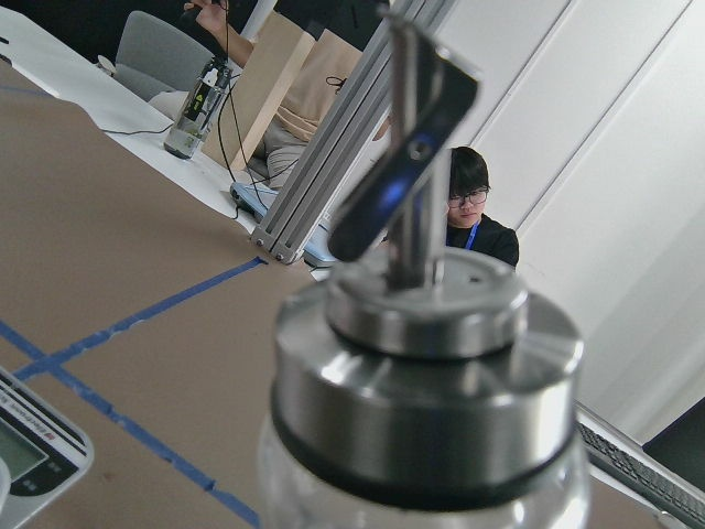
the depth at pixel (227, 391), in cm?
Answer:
Relative to the camera, pixel (227, 391) sits at a depth of 39.4 cm.
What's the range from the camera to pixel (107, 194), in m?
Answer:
Seen from the camera, pixel (107, 194) lies at a depth of 0.562 m.
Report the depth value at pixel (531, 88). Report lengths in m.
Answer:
Pixel (531, 88) appears at a camera distance of 2.357 m.
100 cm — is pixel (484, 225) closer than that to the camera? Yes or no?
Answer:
no
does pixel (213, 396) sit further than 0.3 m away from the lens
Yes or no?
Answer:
yes
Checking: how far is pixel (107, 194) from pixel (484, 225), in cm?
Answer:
As the crow flies, pixel (107, 194) to pixel (484, 225) is 137.0 cm.
